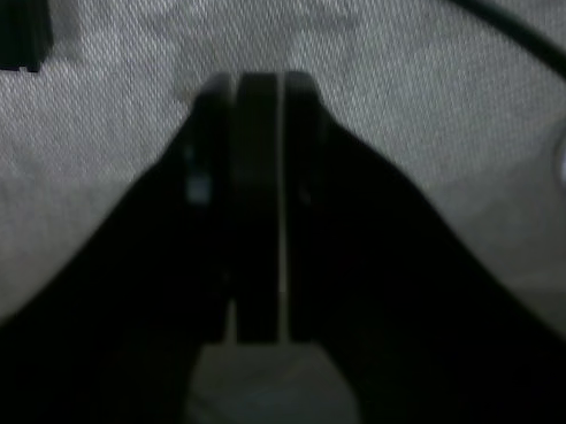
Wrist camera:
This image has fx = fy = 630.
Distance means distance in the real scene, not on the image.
straight-line distance pixel <17, 138> to pixel <543, 46> = 63cm
Euclidean pixel <74, 10>–pixel <41, 48> = 6cm
depth at pixel <543, 46> = 69cm
pixel <513, 182>/pixel <41, 48> closer to camera = pixel <41, 48>
